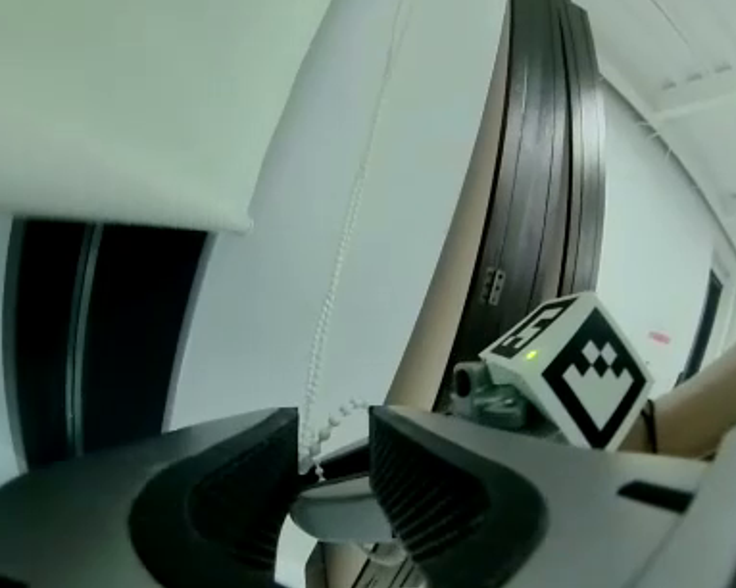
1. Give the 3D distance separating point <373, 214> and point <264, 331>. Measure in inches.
Approximately 6.8 inches.
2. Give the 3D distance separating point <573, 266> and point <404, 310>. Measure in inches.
Approximately 20.3 inches.
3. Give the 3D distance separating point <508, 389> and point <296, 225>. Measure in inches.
Approximately 9.0 inches.
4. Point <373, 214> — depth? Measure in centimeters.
Approximately 30.4 centimeters.
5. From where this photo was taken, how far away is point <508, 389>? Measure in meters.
Approximately 0.154 meters.
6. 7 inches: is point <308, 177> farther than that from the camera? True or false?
True.
